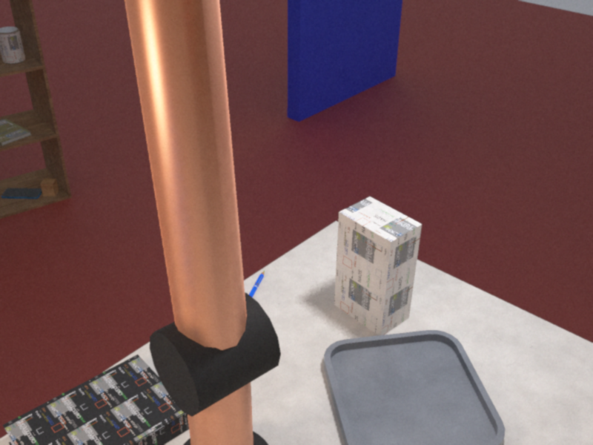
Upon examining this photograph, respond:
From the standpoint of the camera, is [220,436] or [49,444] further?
[49,444]

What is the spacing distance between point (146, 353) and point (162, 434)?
15.4 centimetres

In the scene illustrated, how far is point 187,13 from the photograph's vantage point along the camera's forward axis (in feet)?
1.449

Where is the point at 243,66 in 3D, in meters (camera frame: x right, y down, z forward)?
(-0.299, -0.879, 3.832)

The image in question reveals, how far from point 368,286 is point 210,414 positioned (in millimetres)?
343

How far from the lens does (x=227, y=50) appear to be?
405.3cm

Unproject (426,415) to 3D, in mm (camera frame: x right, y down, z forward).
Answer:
(155, 230, 811)

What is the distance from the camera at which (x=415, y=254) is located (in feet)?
2.936

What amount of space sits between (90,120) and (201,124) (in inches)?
114.76

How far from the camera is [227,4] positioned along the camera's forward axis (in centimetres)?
483.7

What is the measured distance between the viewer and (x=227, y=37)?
167.12 inches

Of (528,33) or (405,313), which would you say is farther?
(528,33)

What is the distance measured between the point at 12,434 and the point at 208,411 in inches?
10.60

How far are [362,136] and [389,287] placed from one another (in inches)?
90.00

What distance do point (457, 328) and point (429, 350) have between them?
0.219 feet

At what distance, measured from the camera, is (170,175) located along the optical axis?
50.1 centimetres

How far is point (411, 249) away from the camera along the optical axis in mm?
882

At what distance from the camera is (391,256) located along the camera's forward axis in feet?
2.804

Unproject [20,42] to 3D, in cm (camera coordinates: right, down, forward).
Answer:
(-94.9, -61.8, 233.7)

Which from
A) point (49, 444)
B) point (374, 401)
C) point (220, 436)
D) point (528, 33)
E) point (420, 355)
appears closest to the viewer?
point (220, 436)

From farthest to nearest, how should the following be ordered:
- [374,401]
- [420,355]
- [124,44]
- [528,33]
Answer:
[528,33]
[124,44]
[420,355]
[374,401]

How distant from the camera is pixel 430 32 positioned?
14.340 feet
